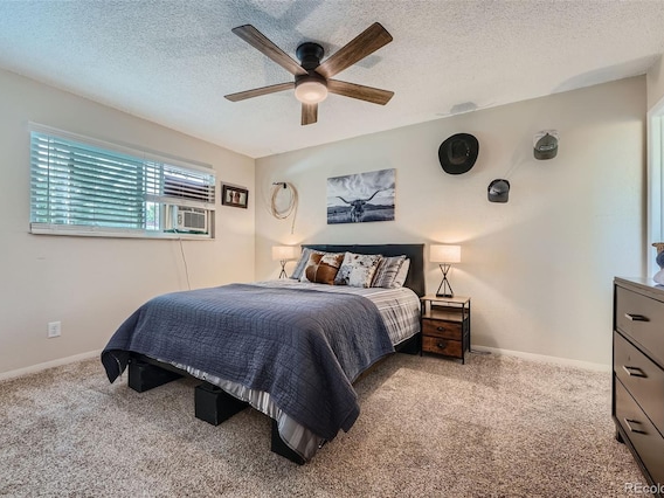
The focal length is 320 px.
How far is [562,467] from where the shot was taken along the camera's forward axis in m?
1.51

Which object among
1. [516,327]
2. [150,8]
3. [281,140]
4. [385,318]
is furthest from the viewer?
[281,140]

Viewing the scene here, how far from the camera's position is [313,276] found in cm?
352

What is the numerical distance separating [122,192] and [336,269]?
2.40 meters

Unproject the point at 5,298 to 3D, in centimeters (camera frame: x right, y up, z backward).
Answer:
(-262, -40, -247)

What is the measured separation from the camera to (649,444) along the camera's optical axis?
1.33 m

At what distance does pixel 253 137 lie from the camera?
3.97 metres

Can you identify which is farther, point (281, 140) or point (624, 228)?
point (281, 140)

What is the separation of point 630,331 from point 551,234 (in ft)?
5.29

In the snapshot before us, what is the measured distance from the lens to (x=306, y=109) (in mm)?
2356

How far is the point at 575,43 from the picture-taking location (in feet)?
7.21

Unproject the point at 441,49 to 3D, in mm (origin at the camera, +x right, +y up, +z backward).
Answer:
(770, 1409, -2242)

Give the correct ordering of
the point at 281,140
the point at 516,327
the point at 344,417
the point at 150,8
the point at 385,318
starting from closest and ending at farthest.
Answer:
the point at 344,417 < the point at 150,8 < the point at 385,318 < the point at 516,327 < the point at 281,140

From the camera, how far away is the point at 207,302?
2.12 meters

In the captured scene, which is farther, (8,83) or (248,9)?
(8,83)

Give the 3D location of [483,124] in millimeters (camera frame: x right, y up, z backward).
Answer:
(1539, 1269, -3242)

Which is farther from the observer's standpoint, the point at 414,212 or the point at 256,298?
the point at 414,212

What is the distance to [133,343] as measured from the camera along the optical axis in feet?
7.34

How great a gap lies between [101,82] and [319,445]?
325 cm

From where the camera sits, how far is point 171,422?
1856 mm

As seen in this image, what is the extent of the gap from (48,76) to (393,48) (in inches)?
111

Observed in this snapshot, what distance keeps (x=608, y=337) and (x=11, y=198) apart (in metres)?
5.11

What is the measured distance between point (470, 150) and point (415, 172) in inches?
24.0
